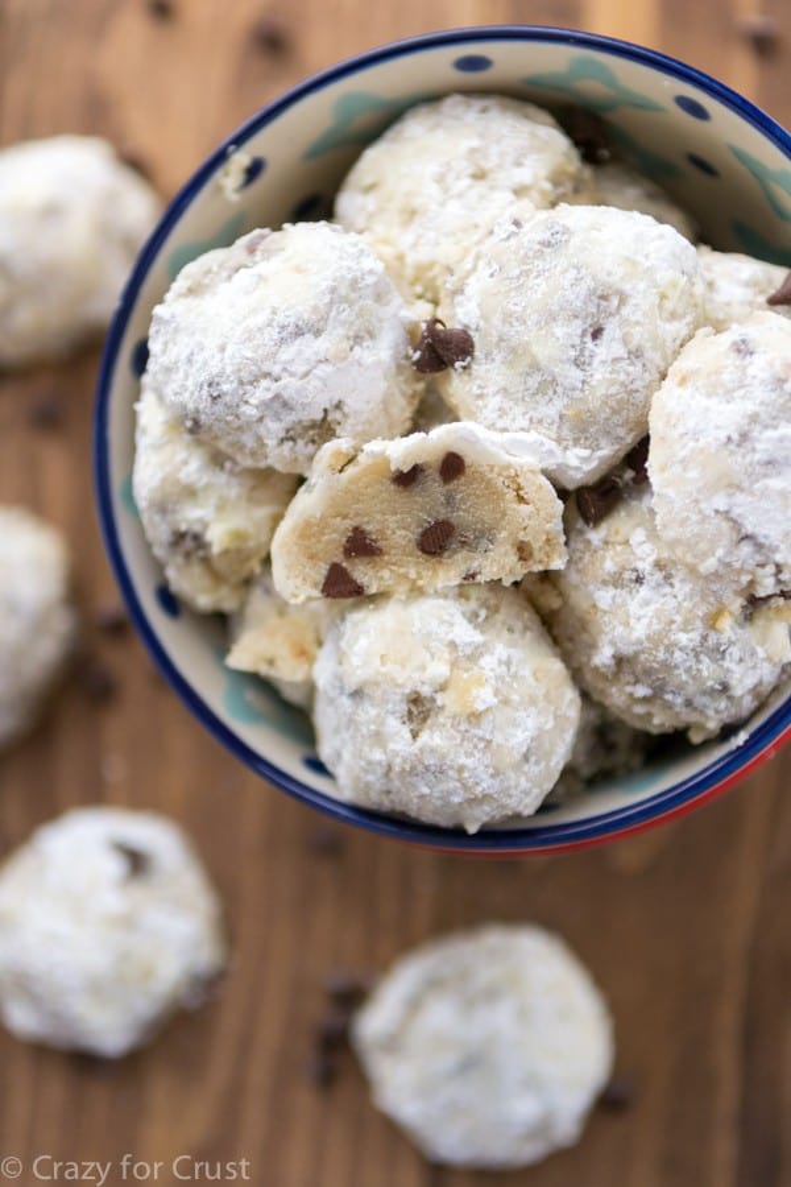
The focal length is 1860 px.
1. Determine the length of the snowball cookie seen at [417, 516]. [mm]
39 mm.
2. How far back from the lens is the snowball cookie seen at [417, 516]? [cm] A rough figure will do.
25 cm.
